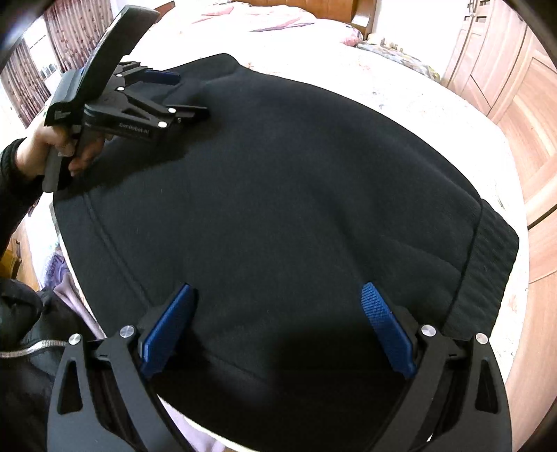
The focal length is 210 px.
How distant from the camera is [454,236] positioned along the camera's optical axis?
117 mm

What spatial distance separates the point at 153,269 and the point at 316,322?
0.108 meters

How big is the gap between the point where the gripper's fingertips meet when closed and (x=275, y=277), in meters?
0.014

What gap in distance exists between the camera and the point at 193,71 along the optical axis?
0.699 feet

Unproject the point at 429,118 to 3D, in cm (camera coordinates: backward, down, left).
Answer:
(-19.4, -14.0, -18.5)

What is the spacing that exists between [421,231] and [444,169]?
0.067 m

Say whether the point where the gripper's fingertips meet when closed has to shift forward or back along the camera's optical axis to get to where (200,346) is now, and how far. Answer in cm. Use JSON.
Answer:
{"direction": "back", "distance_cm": 2.6}

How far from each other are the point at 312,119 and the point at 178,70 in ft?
0.766

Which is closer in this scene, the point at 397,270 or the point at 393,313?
the point at 393,313

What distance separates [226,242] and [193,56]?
431mm

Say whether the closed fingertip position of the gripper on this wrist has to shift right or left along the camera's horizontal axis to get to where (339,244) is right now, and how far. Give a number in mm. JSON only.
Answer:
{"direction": "right", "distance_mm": 34}

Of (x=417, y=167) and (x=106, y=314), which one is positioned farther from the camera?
(x=417, y=167)

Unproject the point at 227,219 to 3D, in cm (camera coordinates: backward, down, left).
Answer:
(-13.5, -0.7, 3.4)

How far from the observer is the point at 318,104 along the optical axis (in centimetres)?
16.1

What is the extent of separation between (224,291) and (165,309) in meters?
0.038

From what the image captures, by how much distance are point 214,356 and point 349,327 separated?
77 millimetres

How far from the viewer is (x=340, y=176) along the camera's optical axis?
142mm

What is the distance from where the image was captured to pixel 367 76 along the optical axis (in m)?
0.231

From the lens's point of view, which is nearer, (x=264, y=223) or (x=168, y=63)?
(x=264, y=223)

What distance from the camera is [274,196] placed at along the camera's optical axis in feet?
0.459

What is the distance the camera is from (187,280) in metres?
0.121

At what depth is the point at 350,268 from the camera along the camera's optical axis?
0.122 m

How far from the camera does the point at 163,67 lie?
300 millimetres

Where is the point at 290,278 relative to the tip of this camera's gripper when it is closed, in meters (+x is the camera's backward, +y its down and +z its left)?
(0.009, -0.009, -0.004)

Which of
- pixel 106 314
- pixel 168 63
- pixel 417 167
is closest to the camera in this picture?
pixel 106 314

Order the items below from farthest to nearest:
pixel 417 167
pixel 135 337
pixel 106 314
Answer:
pixel 417 167
pixel 106 314
pixel 135 337

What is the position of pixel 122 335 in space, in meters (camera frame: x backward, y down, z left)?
(-0.061, 0.042, 0.064)
